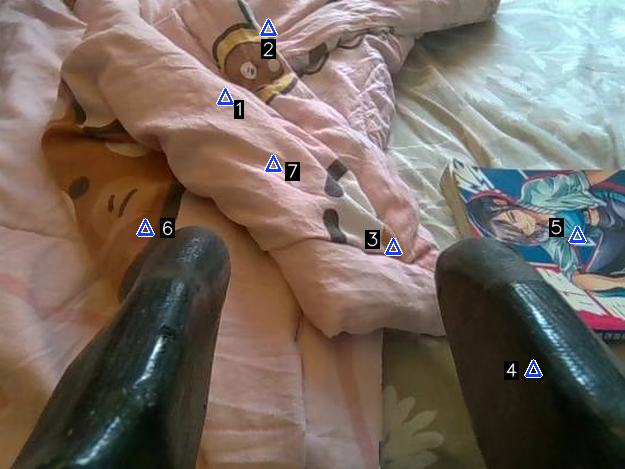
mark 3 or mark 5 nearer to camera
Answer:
Mark 3.
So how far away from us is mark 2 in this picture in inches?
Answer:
17.0 in.
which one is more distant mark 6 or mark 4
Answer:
Mark 6.
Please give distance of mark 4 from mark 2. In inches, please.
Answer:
16.8 in.
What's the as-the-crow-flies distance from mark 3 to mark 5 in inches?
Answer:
6.9 in.
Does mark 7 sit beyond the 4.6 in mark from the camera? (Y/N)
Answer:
Y.
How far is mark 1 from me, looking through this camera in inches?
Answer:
10.7 in.
